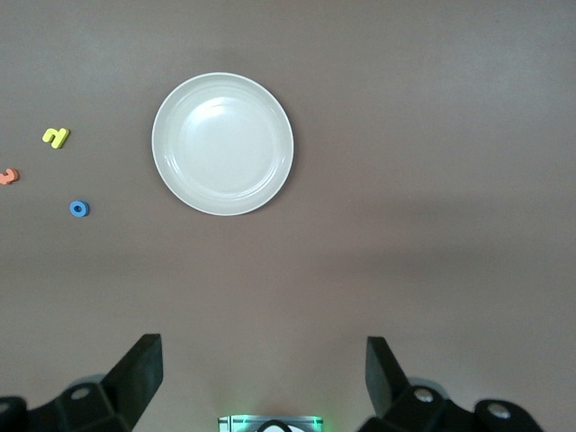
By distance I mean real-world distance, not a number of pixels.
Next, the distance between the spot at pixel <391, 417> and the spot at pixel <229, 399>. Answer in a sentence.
The distance is about 24.7 inches.
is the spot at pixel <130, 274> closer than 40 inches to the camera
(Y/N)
Y.
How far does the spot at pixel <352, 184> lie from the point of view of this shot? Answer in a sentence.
I'd estimate 21.0 inches.
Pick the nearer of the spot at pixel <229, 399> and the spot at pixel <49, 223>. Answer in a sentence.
The spot at pixel <49, 223> is nearer.
